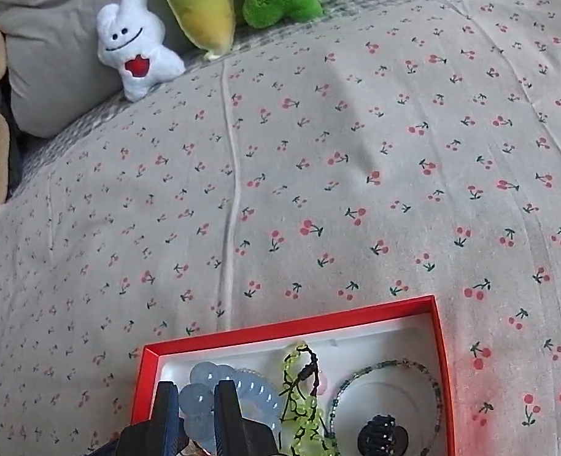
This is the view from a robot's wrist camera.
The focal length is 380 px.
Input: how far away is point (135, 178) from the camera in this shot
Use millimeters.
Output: 422mm from the camera.
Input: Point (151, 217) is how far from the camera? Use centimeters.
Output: That's 39.8cm.
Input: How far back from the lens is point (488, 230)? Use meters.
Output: The camera is 0.232m from point (488, 230).
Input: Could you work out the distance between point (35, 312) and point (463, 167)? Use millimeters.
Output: Estimated: 503mm.
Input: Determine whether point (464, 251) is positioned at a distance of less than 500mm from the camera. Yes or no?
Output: yes
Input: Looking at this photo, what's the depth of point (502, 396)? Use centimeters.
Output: It's roughly 17.2cm from the lens.
